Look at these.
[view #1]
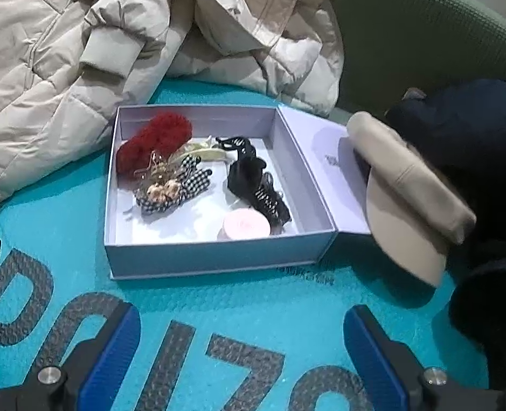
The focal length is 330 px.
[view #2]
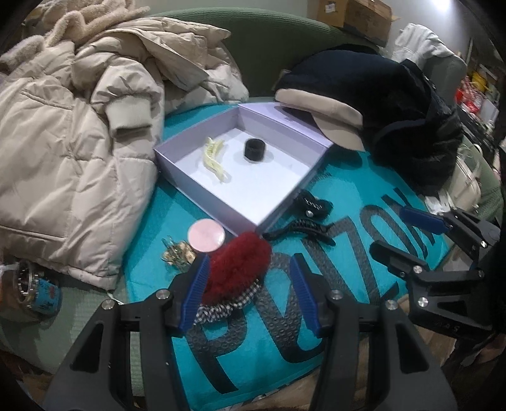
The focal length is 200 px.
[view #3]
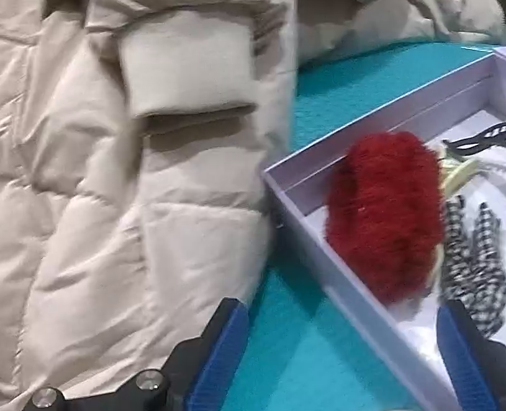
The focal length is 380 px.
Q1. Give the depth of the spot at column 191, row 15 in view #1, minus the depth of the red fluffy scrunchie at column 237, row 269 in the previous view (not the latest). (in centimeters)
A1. 25.1 cm.

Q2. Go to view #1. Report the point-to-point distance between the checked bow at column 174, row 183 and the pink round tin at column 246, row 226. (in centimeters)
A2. Approximately 9.2 cm.

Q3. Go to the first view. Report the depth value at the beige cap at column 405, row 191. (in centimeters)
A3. Approximately 33.0 cm.

